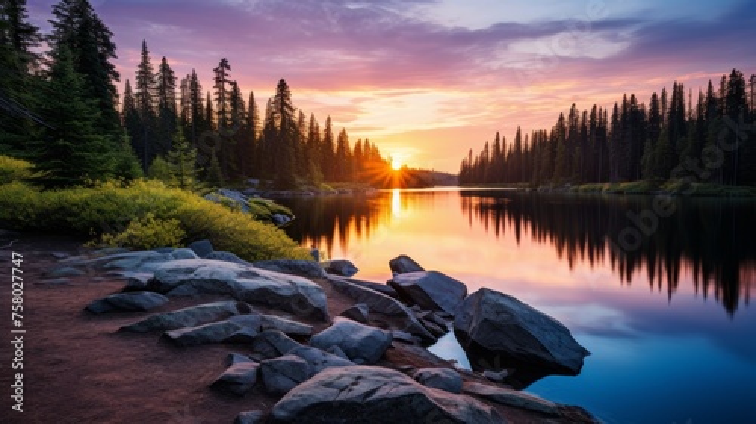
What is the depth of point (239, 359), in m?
5.137
